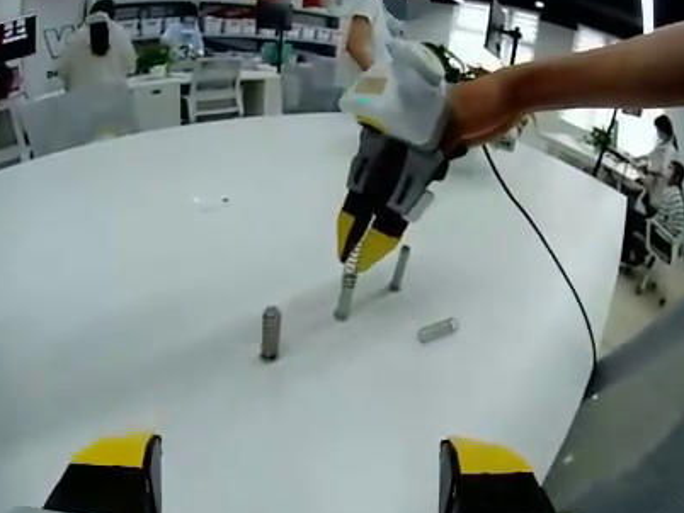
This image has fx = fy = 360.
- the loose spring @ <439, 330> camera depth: 14.6 inches
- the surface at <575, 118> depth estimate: 173.3 inches
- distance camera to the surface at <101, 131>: 39.4 inches
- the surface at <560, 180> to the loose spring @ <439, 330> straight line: 46.4 inches
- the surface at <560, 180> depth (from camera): 47.1 inches
